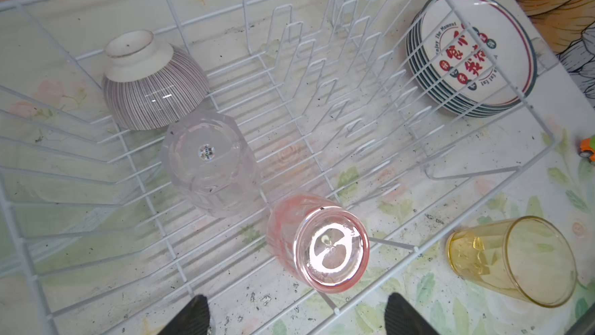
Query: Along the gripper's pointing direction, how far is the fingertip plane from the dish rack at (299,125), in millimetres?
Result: The dish rack at (299,125): 259 millimetres.
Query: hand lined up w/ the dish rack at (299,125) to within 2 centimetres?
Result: yes
